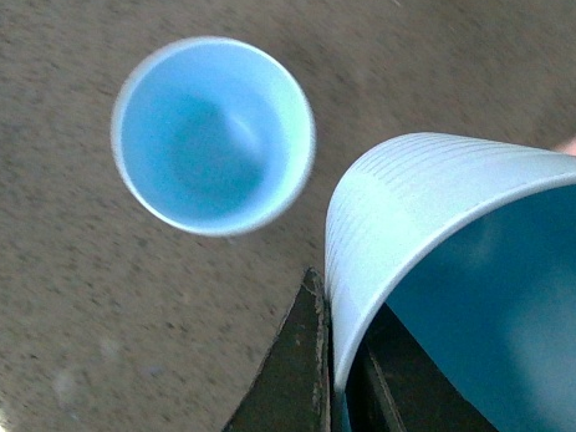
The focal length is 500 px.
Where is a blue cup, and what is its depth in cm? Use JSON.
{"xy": [213, 126], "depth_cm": 27.1}
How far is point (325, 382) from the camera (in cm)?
7.1
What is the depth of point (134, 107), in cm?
19.8
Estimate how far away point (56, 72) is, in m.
0.26
